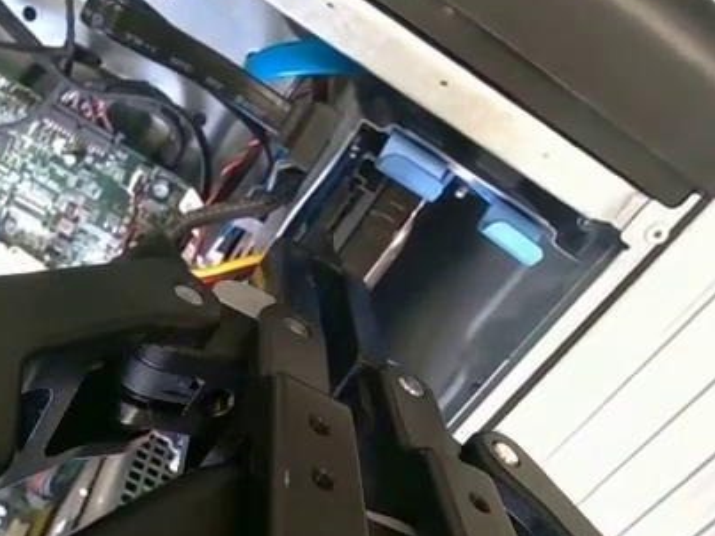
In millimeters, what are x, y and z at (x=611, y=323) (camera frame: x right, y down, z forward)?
(131, 30, 378)

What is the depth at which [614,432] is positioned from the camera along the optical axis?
0.406 metres

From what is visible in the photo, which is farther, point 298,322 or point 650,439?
point 650,439

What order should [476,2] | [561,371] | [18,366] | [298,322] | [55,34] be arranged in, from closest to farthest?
[18,366]
[298,322]
[476,2]
[55,34]
[561,371]

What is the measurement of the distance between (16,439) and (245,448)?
31 mm

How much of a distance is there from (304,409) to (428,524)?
0.022 meters

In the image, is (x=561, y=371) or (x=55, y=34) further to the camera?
(x=561, y=371)

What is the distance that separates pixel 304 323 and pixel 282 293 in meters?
0.013

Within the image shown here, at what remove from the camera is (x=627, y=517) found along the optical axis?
435mm

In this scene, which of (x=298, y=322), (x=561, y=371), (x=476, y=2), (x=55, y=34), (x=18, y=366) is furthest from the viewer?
(x=561, y=371)

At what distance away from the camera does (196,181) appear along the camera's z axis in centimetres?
30.9

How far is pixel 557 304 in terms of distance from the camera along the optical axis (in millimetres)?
185

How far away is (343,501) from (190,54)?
0.093 m

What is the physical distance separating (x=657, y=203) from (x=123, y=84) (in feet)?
0.687

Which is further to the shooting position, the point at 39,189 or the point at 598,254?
the point at 39,189

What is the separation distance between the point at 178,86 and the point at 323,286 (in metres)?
0.182

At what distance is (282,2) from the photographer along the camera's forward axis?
0.142m

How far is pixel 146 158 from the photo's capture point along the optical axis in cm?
30.5

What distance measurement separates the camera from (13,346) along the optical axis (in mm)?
77

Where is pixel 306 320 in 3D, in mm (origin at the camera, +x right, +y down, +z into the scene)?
(-9, 9, 124)

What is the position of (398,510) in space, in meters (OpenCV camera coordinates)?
(0.006, 0.034, 0.097)

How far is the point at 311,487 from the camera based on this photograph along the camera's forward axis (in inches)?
3.08

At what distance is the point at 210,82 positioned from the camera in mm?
141
